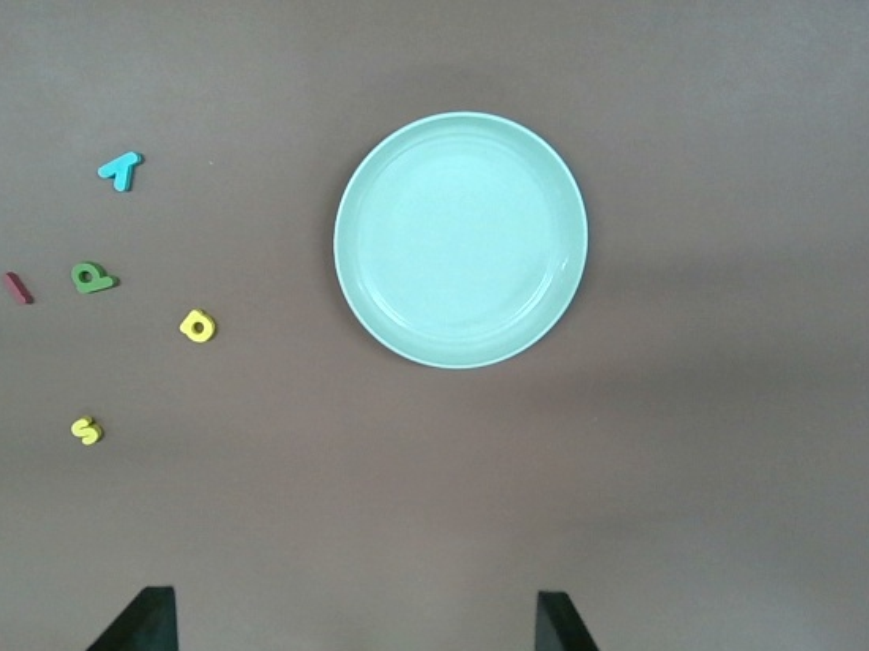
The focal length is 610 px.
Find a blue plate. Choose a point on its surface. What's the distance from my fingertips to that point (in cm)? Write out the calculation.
Where the fingertips would meet: at (361, 604), depth: about 16.4 cm
Blue plate: at (463, 225), depth: about 49.2 cm
Forward = object depth - fingertip depth = 49.2 - 16.4 = 32.8 cm
Right of the fingertips: about 6.0 cm
Down from the fingertips: about -18.6 cm
Total distance = sqrt(forward^2 + right^2 + down^2) = sqrt(32.8^2 + 6.0^2 + (-18.6)^2) = 38.2 cm
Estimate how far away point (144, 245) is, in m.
0.506
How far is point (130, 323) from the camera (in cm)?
52.9
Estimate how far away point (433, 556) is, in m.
0.609
